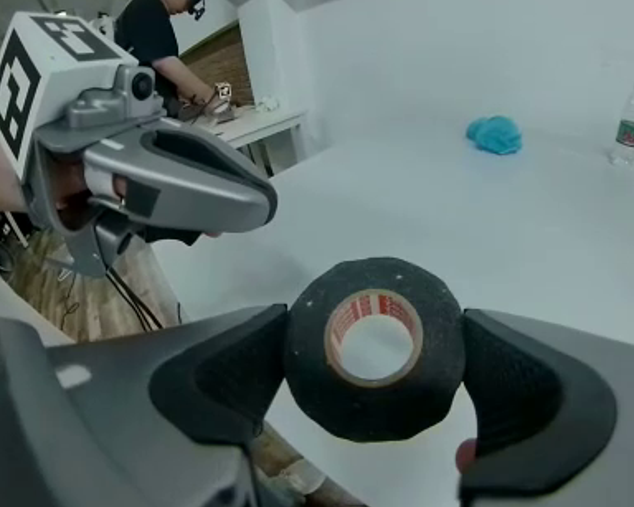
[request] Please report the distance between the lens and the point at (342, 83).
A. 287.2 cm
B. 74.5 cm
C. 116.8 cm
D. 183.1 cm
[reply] C
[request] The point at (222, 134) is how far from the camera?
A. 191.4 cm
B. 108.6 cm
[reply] B
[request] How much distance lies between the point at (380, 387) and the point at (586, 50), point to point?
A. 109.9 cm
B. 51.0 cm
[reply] A
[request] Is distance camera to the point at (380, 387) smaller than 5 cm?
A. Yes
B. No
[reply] B
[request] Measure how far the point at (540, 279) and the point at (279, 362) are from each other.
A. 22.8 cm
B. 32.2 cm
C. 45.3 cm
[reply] B
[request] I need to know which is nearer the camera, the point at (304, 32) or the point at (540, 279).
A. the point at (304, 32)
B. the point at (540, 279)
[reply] B
